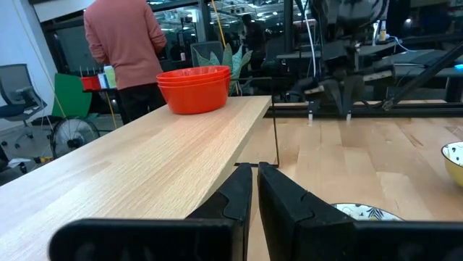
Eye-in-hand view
Q: To centre the speckled bowl located at (451, 148) by trimming the frame, which side should I trim, right or left?
A: left
Q: Should a person facing the camera turn right to look at the speckled bowl located at (451, 148)?
A: no
